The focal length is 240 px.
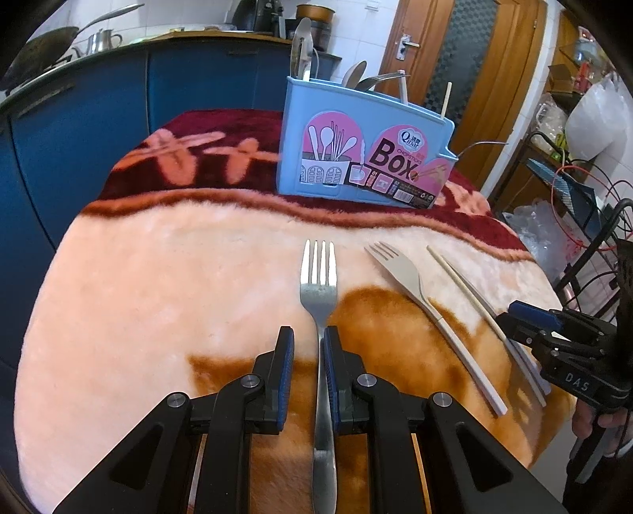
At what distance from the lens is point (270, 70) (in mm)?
750

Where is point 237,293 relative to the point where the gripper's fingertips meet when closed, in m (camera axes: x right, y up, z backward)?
(-0.044, 0.021, -0.011)

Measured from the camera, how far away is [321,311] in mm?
145

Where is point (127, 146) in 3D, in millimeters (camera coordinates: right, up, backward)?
(-486, 329, -447)

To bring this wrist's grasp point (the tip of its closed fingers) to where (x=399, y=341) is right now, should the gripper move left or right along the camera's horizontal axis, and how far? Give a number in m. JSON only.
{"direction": "right", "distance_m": 0.055}

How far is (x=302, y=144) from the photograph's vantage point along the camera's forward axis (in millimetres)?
186

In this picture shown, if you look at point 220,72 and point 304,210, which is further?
point 220,72

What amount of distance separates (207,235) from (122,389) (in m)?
0.119

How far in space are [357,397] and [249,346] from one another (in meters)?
0.068

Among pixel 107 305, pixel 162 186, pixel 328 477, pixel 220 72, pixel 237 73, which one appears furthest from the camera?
pixel 237 73

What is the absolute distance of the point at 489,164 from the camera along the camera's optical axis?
1.104 meters

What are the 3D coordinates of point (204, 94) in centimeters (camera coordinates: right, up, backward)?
(-34.0, 56.1, -57.4)

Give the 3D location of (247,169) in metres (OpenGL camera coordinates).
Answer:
(-0.067, 0.107, -0.239)

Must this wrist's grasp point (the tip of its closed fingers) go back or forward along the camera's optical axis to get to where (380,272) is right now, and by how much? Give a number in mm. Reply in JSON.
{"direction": "forward", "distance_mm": 44}

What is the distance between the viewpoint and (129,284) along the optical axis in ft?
0.418

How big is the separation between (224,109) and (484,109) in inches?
55.71

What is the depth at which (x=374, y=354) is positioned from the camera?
0.132m

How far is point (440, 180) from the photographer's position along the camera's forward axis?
0.233 meters

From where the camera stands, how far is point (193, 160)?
9.33 inches

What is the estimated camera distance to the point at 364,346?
0.135m

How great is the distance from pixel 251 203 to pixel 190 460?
188 millimetres

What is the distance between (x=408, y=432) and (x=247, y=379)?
55 mm

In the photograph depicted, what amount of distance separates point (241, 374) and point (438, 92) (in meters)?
1.558

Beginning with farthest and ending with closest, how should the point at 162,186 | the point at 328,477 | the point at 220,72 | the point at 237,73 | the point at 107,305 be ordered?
the point at 237,73
the point at 220,72
the point at 162,186
the point at 107,305
the point at 328,477

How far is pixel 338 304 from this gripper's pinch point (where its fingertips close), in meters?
0.030

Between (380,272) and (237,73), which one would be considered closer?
(380,272)

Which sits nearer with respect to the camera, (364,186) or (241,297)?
(241,297)
